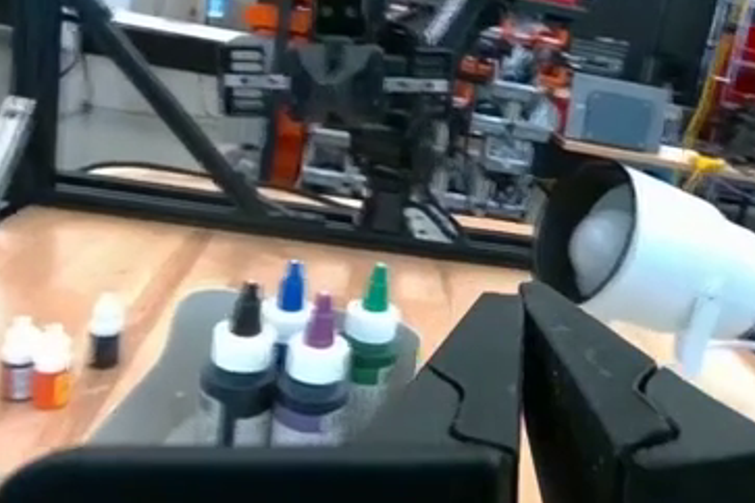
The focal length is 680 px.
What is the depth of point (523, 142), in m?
2.304
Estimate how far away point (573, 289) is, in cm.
49.8
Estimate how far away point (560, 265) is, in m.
0.507
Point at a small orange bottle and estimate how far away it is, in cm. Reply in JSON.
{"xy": [55, 377], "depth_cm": 38.0}
